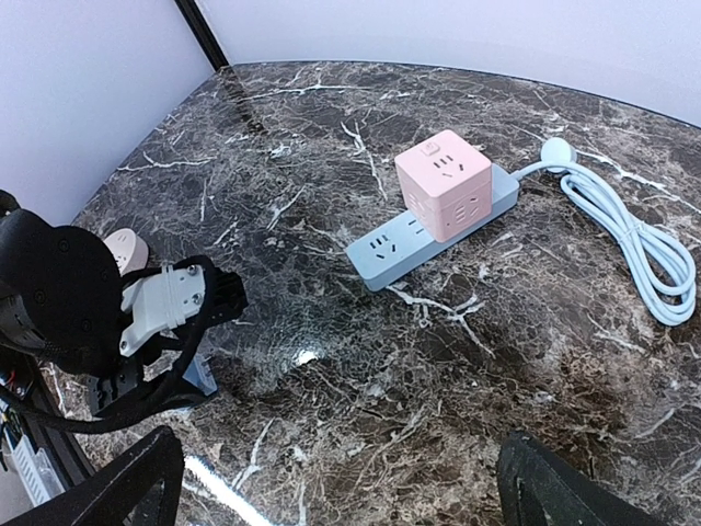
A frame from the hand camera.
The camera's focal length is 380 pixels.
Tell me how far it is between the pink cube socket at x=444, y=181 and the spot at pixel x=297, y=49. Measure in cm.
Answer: 57.0 cm.
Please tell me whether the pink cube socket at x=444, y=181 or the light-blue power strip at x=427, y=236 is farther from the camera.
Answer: The light-blue power strip.
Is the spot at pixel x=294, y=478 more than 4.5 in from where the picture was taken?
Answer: Yes.
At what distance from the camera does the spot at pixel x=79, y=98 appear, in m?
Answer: 0.581 m.
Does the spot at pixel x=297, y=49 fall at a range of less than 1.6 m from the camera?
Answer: Yes.
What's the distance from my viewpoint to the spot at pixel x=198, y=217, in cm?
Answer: 47.4 cm.
